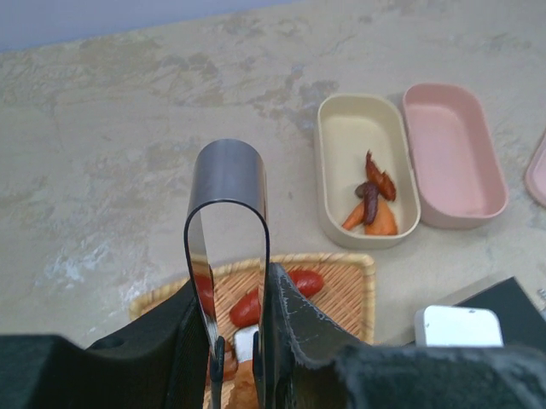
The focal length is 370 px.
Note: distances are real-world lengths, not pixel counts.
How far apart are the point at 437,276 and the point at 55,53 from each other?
0.58 metres

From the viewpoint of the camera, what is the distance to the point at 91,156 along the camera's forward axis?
0.44m

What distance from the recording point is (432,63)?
1.805 feet

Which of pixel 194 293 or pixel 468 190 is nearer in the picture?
pixel 194 293

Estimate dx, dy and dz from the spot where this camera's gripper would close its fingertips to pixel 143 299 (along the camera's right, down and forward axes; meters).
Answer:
(-0.105, 0.061, 0.179)

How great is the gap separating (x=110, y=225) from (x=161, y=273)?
8.2 cm

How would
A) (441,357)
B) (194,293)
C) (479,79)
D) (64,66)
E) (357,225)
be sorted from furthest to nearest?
1. (479,79)
2. (64,66)
3. (357,225)
4. (194,293)
5. (441,357)

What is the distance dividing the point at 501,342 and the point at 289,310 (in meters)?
0.32

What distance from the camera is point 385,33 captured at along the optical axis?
57.2 cm

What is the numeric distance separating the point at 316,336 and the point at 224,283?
0.28m

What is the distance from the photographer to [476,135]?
0.46 metres

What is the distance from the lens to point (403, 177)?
425 millimetres

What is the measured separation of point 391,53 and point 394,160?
8.14 inches

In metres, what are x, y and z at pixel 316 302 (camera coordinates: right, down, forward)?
(0.042, 0.094, 0.352)

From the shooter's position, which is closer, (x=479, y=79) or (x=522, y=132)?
(x=522, y=132)

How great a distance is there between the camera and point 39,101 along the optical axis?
0.47 m

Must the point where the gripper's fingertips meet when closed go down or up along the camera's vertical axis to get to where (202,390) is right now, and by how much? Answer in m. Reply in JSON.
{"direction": "down", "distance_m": 0.028}

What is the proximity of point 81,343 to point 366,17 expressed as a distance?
59.6 cm

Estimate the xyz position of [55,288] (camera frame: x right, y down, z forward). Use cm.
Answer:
(-22.3, 8.6, 36.6)

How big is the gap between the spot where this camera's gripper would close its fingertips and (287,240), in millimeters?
263

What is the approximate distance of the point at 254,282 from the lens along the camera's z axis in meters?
0.36

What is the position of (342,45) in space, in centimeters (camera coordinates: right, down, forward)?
(10.4, -23.9, 55.4)

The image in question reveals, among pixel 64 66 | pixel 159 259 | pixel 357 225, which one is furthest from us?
pixel 64 66

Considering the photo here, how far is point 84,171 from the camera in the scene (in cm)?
42.7

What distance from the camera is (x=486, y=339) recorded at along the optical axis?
32.9 centimetres

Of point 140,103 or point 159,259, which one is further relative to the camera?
point 140,103

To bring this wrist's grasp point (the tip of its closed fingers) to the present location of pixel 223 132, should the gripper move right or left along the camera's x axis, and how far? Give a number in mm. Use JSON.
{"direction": "left", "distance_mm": 52}
